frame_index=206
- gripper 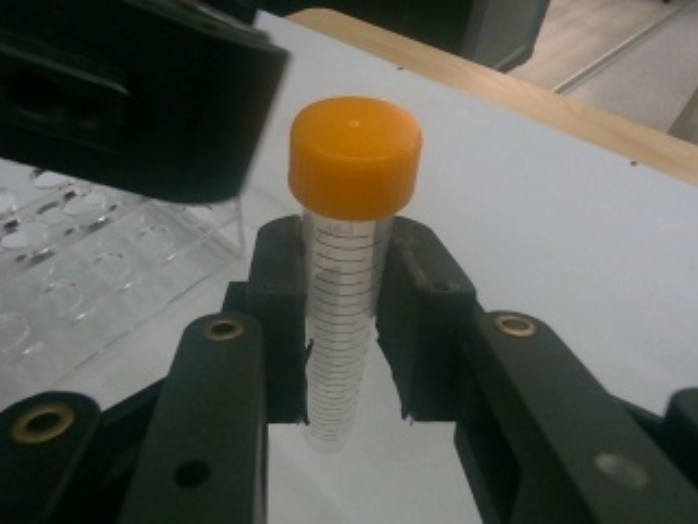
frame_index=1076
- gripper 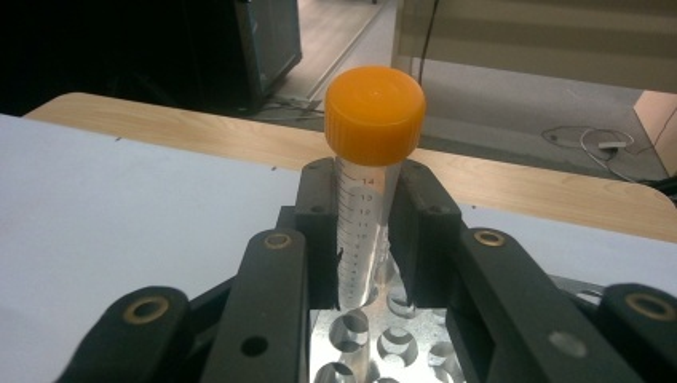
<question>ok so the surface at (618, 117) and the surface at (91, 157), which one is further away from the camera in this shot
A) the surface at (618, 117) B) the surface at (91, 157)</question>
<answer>A) the surface at (618, 117)</answer>
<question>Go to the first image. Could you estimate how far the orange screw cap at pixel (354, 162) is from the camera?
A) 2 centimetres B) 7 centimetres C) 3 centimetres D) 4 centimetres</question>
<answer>B) 7 centimetres</answer>
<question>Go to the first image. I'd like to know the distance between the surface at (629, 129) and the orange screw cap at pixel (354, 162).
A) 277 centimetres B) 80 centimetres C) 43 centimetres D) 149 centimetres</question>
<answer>C) 43 centimetres</answer>
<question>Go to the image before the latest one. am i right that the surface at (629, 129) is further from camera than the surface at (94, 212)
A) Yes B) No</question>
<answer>A) Yes</answer>
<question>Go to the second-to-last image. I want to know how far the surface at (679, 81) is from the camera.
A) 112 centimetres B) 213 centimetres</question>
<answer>B) 213 centimetres</answer>
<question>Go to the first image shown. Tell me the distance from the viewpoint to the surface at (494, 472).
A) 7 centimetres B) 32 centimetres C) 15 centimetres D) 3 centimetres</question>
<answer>A) 7 centimetres</answer>
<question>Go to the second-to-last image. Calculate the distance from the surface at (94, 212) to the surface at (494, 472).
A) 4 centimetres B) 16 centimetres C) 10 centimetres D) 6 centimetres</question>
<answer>B) 16 centimetres</answer>
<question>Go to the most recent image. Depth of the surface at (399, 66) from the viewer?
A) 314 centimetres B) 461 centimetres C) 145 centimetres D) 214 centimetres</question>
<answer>C) 145 centimetres</answer>
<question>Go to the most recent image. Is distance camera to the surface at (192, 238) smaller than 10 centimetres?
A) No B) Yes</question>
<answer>A) No</answer>
